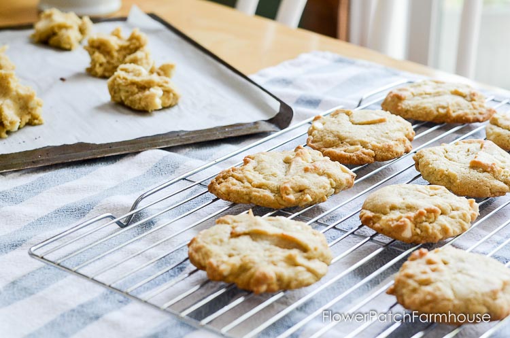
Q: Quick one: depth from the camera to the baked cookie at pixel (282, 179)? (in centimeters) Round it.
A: About 55 cm from the camera.
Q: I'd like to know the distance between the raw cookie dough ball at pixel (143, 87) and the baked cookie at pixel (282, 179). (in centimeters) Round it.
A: About 18 cm apart.
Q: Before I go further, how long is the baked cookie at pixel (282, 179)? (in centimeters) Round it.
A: It measures roughly 8 cm.
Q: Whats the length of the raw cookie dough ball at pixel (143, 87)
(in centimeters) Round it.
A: Looks like 5 cm.
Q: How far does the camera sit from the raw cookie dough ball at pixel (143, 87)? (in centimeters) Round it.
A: It's 69 cm away.
